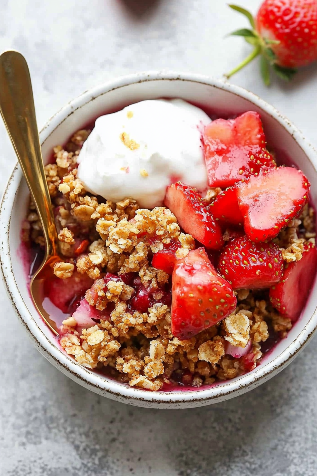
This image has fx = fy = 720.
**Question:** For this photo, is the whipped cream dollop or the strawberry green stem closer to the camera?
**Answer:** the whipped cream dollop

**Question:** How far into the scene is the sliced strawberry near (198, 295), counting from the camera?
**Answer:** 249mm

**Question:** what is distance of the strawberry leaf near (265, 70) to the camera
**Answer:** 322mm

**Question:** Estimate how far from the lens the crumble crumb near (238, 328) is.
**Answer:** 265mm

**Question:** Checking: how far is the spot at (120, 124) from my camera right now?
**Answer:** 278mm

